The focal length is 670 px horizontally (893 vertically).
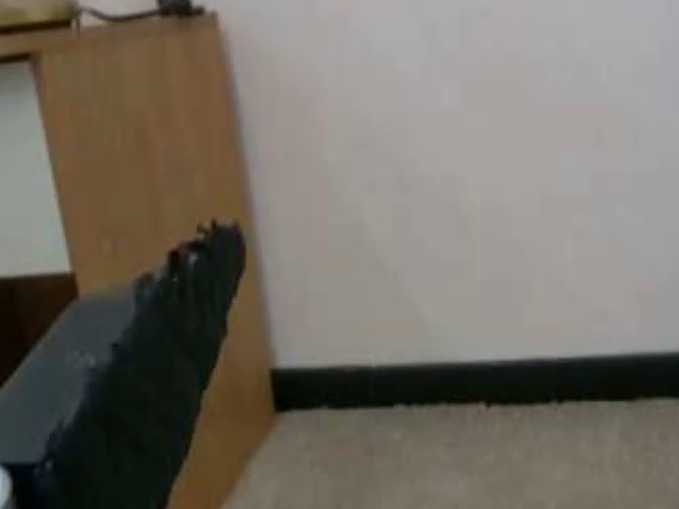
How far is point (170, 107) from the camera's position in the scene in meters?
0.81

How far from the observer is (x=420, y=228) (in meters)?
0.90

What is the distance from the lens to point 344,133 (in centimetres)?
90.8

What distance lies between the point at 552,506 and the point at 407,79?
438 millimetres

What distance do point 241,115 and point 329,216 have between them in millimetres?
160

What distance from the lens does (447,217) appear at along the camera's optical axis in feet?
2.90

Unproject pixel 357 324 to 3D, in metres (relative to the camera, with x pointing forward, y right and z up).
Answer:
(0.963, 0.029, -0.074)

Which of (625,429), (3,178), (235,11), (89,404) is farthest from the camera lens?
(235,11)

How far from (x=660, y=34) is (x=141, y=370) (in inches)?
31.54

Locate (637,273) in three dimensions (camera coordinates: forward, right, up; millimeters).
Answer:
(815, 388, -19)

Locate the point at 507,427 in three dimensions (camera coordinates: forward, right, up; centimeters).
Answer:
(85.7, 22.3, -17.3)

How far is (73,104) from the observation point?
0.67 metres

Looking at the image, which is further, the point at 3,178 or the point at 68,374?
the point at 3,178

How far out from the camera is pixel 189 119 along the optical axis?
84.2 centimetres

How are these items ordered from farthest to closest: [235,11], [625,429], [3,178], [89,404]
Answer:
[235,11] → [625,429] → [3,178] → [89,404]

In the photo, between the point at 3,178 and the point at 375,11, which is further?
the point at 375,11

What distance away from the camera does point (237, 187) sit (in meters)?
0.94

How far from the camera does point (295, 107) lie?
36.38 inches

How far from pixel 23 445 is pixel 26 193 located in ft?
2.09

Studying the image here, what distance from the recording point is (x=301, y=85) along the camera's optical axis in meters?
0.92

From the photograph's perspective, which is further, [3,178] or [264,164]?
[264,164]

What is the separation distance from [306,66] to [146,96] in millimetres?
223

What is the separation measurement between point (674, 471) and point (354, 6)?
0.58m
